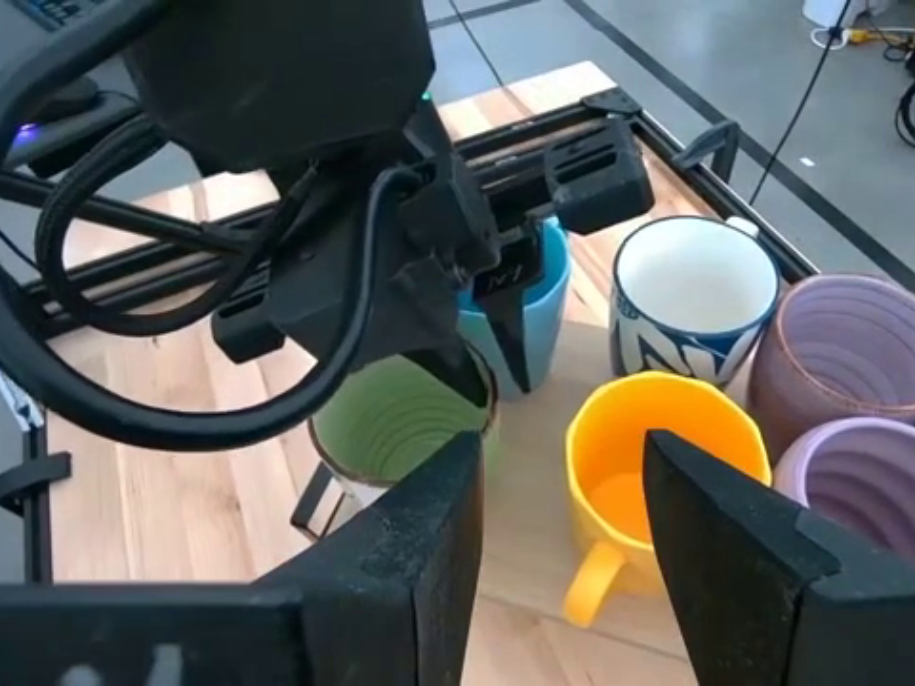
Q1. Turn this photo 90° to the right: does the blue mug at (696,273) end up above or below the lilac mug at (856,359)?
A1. above

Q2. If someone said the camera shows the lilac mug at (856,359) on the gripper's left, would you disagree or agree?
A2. disagree

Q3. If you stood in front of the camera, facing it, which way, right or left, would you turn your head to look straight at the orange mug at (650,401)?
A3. left

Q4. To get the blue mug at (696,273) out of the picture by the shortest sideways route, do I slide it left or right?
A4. right

